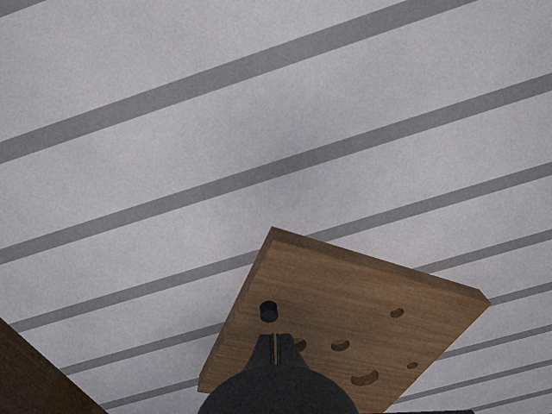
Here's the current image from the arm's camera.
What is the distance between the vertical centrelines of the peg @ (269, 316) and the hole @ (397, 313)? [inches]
3.1
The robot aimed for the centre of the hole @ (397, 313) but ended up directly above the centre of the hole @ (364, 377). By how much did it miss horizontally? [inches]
2.5
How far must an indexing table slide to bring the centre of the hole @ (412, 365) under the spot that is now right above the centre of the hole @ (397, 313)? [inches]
2.3
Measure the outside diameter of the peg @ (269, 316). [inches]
0.4
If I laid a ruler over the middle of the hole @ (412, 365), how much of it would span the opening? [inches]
0.3
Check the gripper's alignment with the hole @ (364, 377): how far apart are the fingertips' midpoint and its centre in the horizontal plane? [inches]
4.0
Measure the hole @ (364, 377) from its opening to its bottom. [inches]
0.3
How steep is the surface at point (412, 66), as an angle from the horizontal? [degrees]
0
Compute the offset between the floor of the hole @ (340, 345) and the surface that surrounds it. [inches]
0.2
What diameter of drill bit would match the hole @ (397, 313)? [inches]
0.3
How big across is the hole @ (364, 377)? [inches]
0.8
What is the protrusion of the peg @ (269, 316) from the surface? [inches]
0.3
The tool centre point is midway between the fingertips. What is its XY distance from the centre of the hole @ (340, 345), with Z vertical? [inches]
2.4
